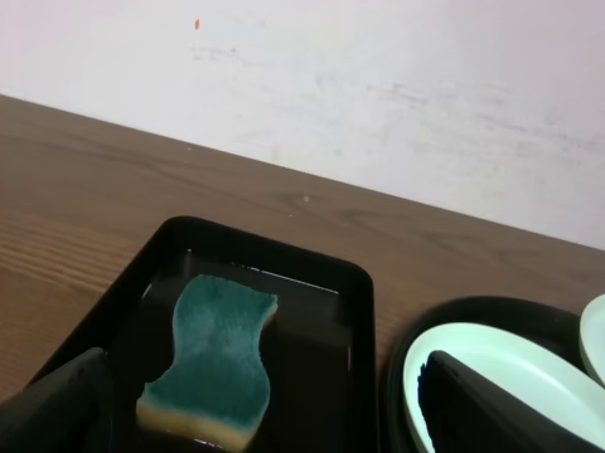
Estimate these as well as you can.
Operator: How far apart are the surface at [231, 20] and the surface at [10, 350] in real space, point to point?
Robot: 45.0 cm.
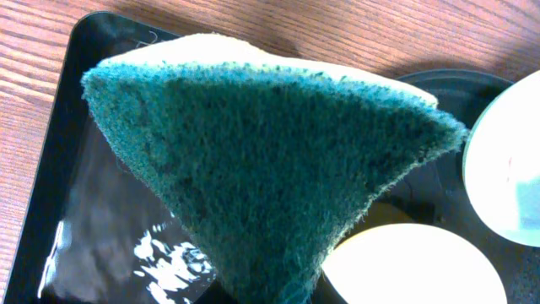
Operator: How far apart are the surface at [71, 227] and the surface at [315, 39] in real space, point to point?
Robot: 28.5 cm.
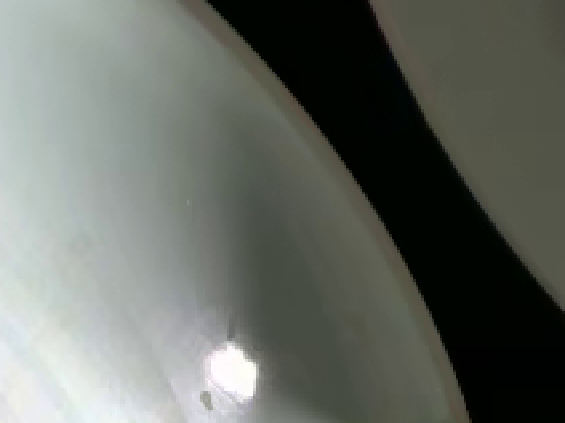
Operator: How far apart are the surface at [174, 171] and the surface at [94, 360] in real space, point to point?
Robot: 2.6 cm.
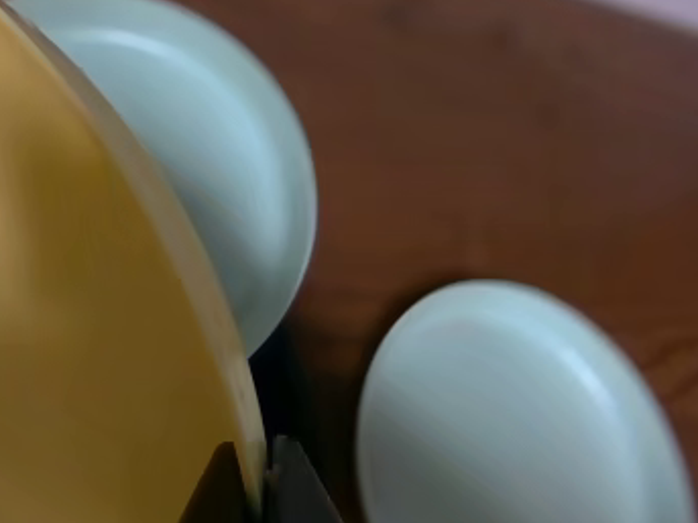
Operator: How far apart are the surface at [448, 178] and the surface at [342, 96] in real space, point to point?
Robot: 8.2 cm.
